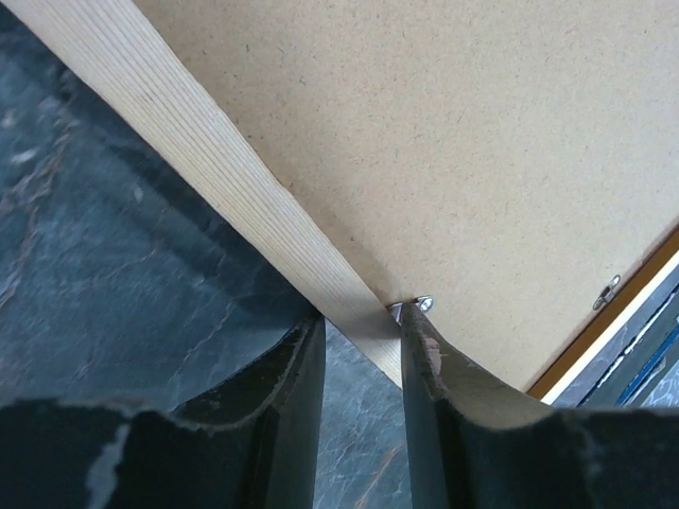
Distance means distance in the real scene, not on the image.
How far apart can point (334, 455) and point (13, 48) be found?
0.566 feet

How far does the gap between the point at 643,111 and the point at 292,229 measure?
0.524 ft

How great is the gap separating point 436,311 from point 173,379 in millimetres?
93

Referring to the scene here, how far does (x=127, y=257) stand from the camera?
112 mm

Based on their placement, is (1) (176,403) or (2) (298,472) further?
(1) (176,403)

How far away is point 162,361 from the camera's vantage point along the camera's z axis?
130 millimetres

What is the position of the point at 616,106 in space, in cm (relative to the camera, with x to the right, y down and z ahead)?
(10.8, -5.8, 17.1)

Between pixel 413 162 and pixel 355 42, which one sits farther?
pixel 413 162

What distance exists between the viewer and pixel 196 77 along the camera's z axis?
0.10 metres

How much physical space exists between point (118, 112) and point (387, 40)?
6.7 centimetres

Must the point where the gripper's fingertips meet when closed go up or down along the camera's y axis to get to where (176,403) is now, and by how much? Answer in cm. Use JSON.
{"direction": "down", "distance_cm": 2.5}

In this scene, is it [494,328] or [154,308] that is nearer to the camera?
[154,308]

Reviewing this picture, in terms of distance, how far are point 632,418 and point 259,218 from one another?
9.7 cm

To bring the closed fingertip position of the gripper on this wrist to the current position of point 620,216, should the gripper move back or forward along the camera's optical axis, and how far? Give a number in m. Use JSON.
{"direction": "forward", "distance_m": 0.062}

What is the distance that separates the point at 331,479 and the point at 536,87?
0.578 ft

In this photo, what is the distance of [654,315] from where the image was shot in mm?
329

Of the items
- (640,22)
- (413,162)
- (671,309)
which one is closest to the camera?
(413,162)

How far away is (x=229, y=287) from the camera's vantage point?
0.13 metres

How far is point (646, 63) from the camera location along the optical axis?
0.553ft

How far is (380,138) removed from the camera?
0.424 ft

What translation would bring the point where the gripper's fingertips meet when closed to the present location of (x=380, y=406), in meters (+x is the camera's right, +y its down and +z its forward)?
(0.011, 0.046, 0.046)

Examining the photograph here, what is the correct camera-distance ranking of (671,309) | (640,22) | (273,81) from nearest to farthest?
1. (273,81)
2. (640,22)
3. (671,309)

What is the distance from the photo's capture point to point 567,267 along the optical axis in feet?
0.68

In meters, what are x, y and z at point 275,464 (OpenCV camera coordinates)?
(-0.008, 0.028, 0.061)

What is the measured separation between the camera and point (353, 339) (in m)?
0.15

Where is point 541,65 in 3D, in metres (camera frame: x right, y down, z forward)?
(0.064, -0.060, 0.141)

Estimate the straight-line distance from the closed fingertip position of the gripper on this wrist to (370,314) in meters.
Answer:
0.004
